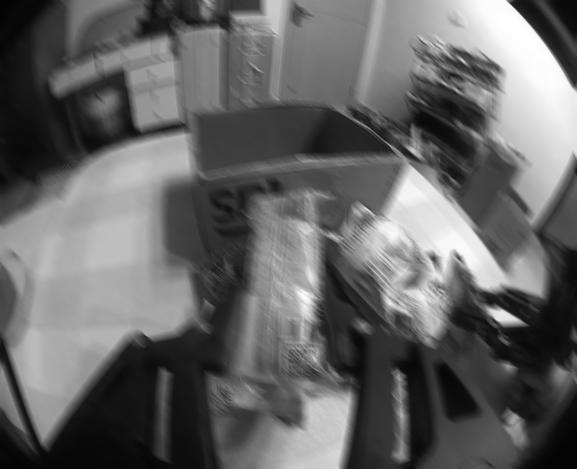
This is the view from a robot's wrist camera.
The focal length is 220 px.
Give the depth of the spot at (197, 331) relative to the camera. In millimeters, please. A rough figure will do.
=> ~69 millimeters
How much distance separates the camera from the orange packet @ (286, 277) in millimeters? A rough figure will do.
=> ~105 millimeters
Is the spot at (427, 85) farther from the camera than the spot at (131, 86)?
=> Yes
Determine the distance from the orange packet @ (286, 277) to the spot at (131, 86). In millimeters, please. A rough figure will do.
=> ~1968 millimeters
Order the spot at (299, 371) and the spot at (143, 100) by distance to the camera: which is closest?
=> The spot at (299, 371)
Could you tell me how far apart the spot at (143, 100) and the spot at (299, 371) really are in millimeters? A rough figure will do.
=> ~2017 millimeters
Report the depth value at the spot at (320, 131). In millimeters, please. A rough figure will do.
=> ~329 millimeters
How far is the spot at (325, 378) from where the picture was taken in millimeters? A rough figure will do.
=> ~80 millimeters
